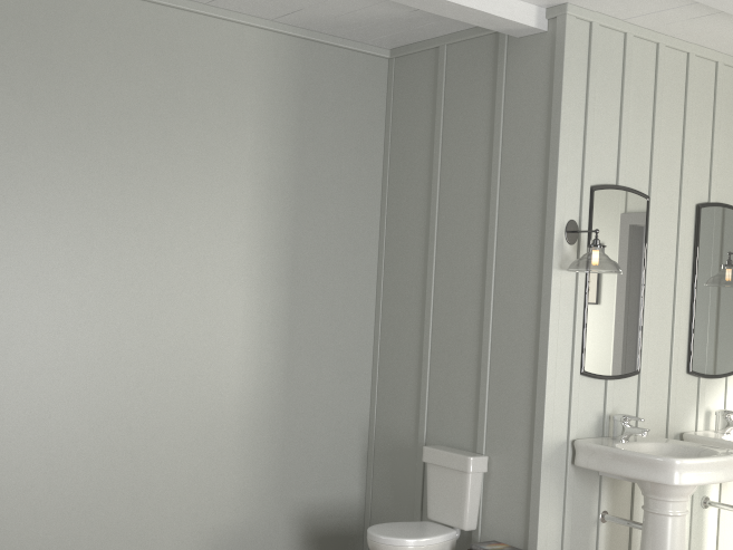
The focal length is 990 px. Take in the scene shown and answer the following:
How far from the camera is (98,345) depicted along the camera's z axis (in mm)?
4229

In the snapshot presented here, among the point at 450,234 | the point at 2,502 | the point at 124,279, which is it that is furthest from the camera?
the point at 450,234

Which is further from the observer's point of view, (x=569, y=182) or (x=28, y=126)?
(x=569, y=182)

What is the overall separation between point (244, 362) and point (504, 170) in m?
1.51

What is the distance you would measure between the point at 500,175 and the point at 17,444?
2.43m

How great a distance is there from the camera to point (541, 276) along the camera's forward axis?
14.3 feet

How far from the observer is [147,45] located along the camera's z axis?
4.36 m

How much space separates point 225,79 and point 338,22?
0.61 metres

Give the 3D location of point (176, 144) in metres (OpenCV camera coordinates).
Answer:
(-0.86, -0.59, 4.46)

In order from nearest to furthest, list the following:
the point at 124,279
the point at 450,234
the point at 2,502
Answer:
1. the point at 2,502
2. the point at 124,279
3. the point at 450,234

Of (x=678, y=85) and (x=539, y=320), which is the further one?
(x=678, y=85)

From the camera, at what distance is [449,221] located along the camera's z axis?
482cm

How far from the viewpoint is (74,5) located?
4144 mm

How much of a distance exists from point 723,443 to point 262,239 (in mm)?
2370

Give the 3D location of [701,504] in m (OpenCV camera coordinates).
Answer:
(1.68, 1.16, 5.04)

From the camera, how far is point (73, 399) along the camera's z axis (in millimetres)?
4159

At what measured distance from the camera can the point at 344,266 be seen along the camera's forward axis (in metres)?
5.07

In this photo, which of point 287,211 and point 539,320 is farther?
point 287,211

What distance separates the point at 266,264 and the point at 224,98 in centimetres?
81

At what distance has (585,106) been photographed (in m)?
4.42

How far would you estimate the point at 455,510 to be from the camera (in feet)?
14.8

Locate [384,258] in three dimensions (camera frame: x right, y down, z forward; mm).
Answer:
(92, -87, 5186)

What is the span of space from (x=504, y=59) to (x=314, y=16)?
910 mm
